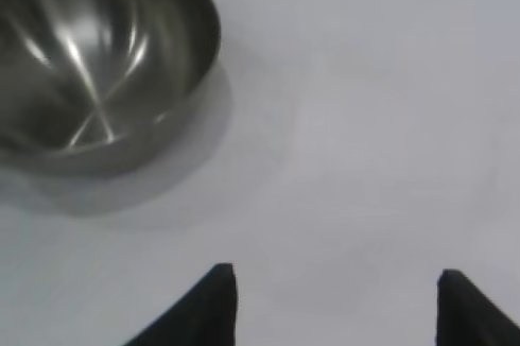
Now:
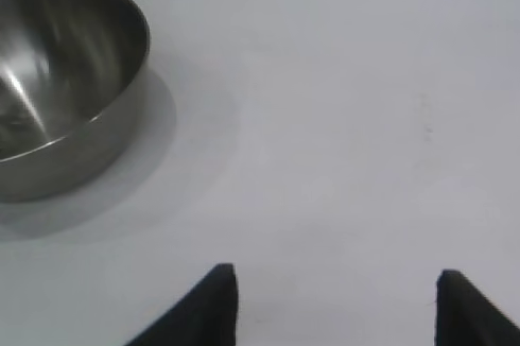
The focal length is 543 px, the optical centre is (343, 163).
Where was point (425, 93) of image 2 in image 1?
[494, 132]
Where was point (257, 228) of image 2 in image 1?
[295, 253]
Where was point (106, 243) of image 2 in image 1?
[144, 239]
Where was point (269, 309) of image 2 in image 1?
[292, 345]
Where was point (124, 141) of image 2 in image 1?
[178, 134]
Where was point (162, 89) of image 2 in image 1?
[224, 76]
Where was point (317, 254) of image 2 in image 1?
[351, 294]
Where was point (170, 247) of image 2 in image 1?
[205, 256]
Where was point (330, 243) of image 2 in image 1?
[366, 285]
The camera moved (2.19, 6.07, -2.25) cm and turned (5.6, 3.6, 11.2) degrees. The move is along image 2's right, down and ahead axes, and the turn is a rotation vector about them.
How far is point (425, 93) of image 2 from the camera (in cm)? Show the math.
Match in image 1: (494, 132)
Lens distortion: small
With the camera's turn undone = (494, 132) rotated by (-5.6, -3.6, -11.2) degrees = (454, 160)
Disparity in y = 160 - 93 = 67 px
Pixels from centre = 160 - 163 = -3 px
Depth = (focal length * move down - pixels from centre * move ahead) / disparity = (543 * 6.07 - (-3) * (-2.25)) / 67 = (3296.01 - 6.75) / 67 = 3289.26 / 67 = 49.1 cm
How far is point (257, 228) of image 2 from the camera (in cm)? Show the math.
Match in image 1: (295, 253)
Lens distortion: small
With the camera's turn undone = (295, 253) rotated by (-5.6, -3.6, -11.2) degrees = (283, 320)
Disparity in y = 320 - 228 = 92 px
Pixels from centre = 320 - 163 = 157 px
Depth = (focal length * move down - pixels from centre * move ahead) / disparity = (543 * 6.07 - 157 * (-2.25)) / 92 = (3296.01 - (-353.25)) / 92 = 3649.26 / 92 = 39.7 cm
